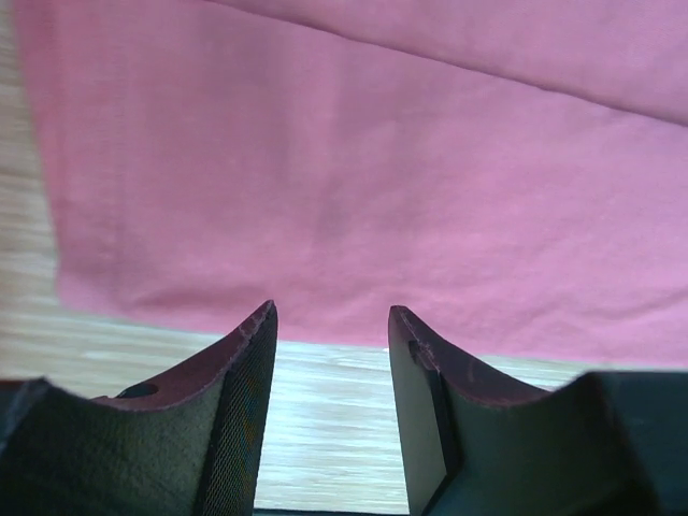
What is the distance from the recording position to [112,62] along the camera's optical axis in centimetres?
14.9

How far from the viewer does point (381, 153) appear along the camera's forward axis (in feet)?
0.56

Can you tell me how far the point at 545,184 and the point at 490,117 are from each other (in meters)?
0.04

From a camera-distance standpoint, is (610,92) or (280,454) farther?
(280,454)

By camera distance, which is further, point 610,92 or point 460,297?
point 460,297

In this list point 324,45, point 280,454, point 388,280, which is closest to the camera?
point 324,45

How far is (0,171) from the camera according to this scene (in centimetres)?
16.4

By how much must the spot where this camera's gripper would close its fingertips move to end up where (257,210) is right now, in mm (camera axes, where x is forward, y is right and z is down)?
(29, -34, -39)

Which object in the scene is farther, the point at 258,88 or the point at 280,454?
the point at 280,454

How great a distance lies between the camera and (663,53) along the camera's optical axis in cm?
16.1

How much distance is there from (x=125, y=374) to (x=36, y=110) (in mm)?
130

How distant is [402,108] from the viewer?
164 mm

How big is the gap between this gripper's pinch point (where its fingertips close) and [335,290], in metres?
0.05

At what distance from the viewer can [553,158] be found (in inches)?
7.01

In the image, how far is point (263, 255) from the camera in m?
0.19

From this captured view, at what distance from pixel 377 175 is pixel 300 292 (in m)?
0.07

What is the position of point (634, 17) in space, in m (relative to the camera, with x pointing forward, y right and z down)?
(0.155, 0.108, -0.090)

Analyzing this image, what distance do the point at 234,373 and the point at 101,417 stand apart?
0.146 feet

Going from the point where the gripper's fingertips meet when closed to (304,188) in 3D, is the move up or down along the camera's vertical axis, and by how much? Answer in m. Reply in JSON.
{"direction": "up", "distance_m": 0.048}

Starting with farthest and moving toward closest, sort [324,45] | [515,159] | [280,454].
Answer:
[280,454] → [515,159] → [324,45]

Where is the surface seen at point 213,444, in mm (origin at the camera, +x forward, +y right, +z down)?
(69, -22, 30)

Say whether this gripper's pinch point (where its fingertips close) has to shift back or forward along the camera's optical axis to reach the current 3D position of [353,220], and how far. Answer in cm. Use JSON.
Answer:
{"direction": "forward", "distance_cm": 3.4}

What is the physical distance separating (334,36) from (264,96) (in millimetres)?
33

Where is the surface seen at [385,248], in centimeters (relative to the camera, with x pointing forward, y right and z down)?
(19.1, 1.8, -0.5)

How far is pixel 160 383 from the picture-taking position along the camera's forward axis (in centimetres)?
8.0

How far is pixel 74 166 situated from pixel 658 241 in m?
0.26

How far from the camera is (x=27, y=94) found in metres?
0.15
